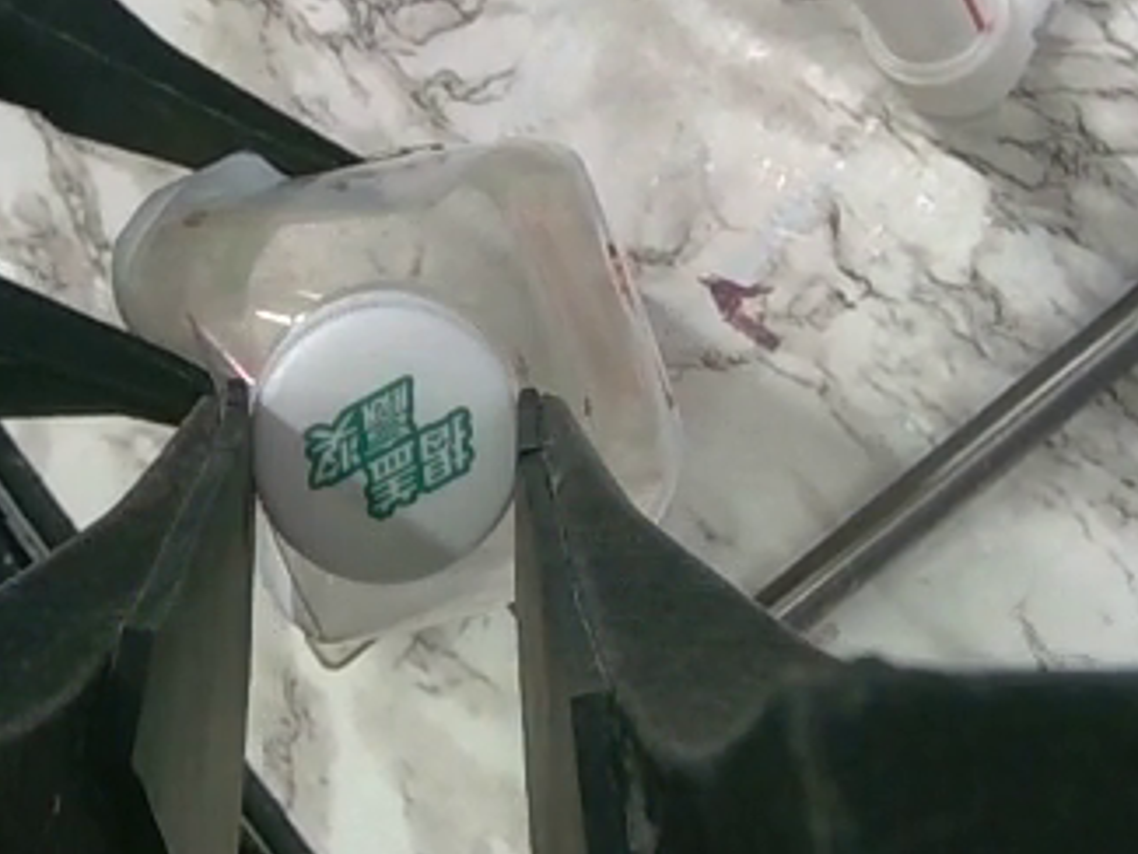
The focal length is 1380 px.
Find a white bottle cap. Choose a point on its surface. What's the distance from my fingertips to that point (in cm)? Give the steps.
Where the fingertips would meet: pixel (401, 428), depth ≈ 14.9 cm
White bottle cap: pixel (386, 397), depth ≈ 14.5 cm
Ahead = object depth - fingertip depth = 14.5 - 14.9 = -0.4 cm
Right of the fingertips ≈ -0.1 cm
Down from the fingertips ≈ -0.4 cm
Distance = √(ahead² + right² + down²) = √((-0.4)² + (-0.1)² + (-0.4)²) = 0.6 cm
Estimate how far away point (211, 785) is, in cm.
9.4
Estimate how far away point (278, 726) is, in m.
0.426
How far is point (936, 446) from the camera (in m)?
0.347
